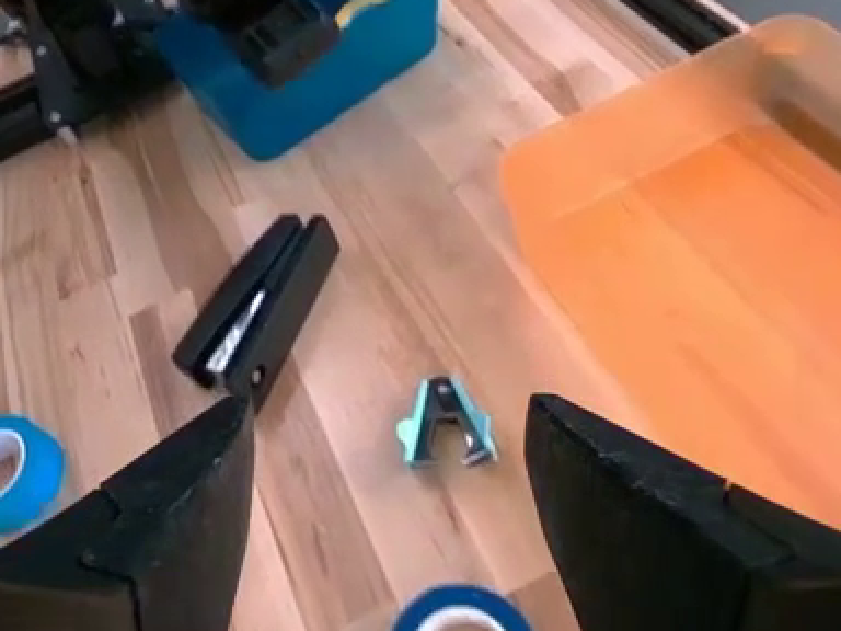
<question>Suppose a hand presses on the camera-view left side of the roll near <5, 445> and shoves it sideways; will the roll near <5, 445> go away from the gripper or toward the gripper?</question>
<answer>toward the gripper</answer>
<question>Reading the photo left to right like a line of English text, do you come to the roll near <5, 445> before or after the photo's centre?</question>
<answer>before</answer>
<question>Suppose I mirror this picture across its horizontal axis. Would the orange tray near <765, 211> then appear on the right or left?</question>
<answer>right</answer>
